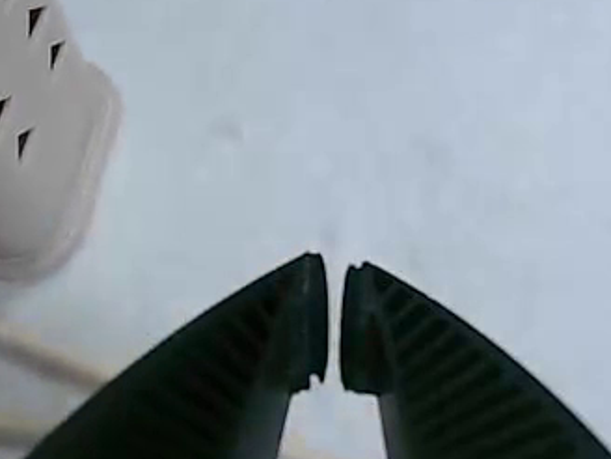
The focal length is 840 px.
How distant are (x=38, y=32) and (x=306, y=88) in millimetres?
97

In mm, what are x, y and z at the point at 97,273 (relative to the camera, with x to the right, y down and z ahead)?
(-65, 13, 272)

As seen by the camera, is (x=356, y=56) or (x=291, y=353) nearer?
(x=291, y=353)

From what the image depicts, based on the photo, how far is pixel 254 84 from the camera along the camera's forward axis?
0.295m

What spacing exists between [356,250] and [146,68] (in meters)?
0.102

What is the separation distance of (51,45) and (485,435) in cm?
17.9

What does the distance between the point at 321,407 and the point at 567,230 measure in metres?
0.095

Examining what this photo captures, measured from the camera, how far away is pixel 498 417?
10.2 cm

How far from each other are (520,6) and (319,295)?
0.200m

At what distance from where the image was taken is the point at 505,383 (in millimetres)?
108

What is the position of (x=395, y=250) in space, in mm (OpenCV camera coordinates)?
(29, 7, 266)

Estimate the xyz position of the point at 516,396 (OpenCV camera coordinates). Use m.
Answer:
(0.027, 0.021, 0.105)

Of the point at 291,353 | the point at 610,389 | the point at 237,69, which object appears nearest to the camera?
the point at 291,353

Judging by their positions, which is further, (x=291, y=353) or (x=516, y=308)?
(x=516, y=308)

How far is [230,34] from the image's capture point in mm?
304

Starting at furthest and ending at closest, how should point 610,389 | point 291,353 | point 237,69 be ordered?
point 237,69 > point 610,389 > point 291,353

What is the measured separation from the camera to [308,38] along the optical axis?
11.86 inches

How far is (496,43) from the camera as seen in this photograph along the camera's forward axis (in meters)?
0.294

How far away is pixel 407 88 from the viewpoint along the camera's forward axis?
0.290m

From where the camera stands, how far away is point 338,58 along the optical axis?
0.296 metres

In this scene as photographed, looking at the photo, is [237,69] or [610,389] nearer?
[610,389]

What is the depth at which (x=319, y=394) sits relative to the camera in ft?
0.824

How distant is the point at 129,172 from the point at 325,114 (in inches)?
2.68
